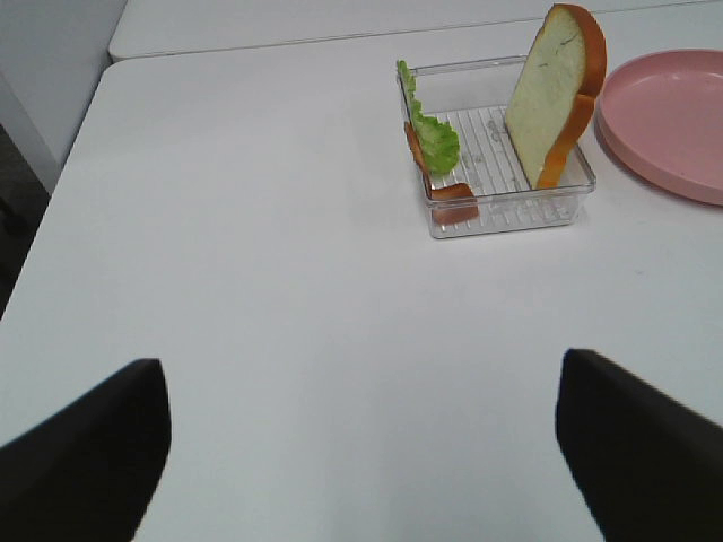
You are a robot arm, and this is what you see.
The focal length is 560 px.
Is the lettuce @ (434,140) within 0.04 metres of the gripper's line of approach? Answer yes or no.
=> no
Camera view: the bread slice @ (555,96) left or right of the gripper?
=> Confirmed: right.
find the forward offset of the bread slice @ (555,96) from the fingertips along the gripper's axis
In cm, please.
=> About 36.2 centimetres, forward only.
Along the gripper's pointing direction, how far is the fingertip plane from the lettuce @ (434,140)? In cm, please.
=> About 39.0 centimetres along the axis.
